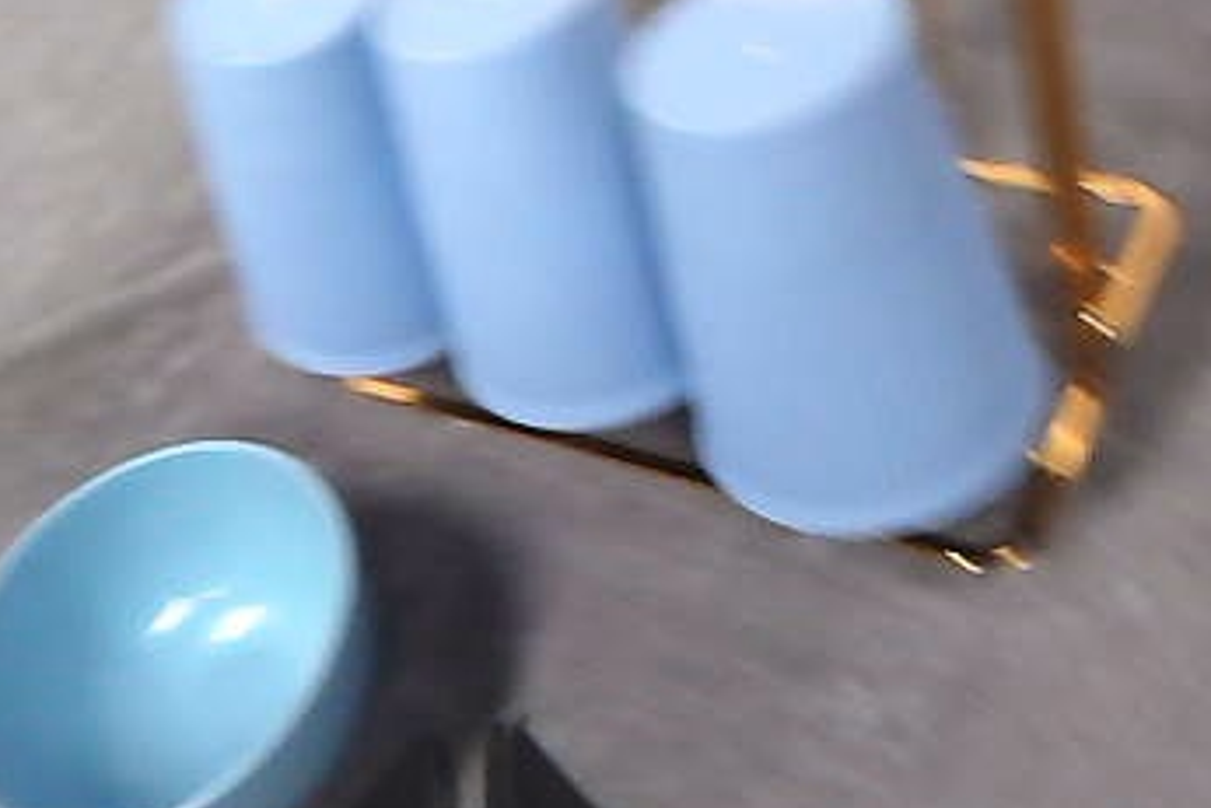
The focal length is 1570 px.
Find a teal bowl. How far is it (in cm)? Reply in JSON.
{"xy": [159, 666], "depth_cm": 45.4}
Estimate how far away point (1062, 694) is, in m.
0.362
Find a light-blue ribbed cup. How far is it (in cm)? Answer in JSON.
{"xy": [873, 379], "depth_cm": 33.2}
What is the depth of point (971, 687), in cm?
37.2
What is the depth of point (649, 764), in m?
0.392
